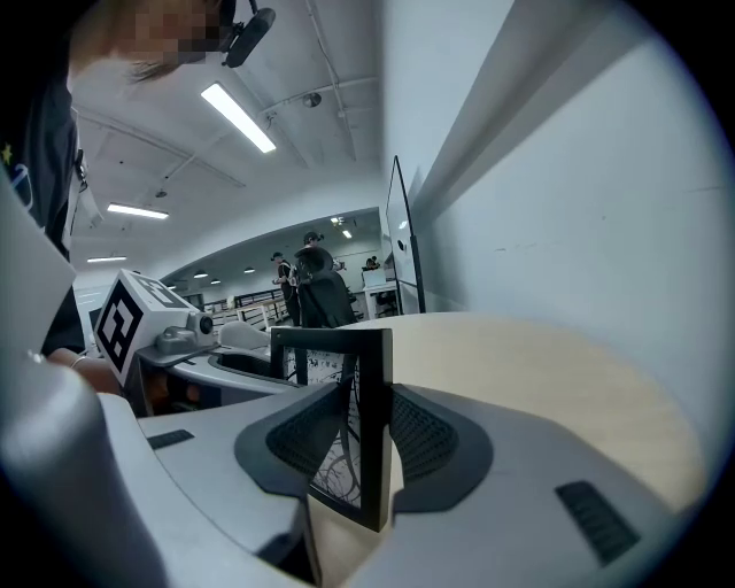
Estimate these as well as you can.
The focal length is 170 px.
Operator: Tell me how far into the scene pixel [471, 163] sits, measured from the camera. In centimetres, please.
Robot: Approximately 63.9 centimetres
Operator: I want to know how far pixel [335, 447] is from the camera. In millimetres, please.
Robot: Approximately 101 millimetres
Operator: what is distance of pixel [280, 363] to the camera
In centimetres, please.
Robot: Approximately 13.0 centimetres
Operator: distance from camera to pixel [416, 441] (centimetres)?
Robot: Approximately 7.2 centimetres
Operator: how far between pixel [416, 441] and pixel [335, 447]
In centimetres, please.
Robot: Approximately 6.6 centimetres
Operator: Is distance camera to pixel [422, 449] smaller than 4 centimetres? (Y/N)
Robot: N
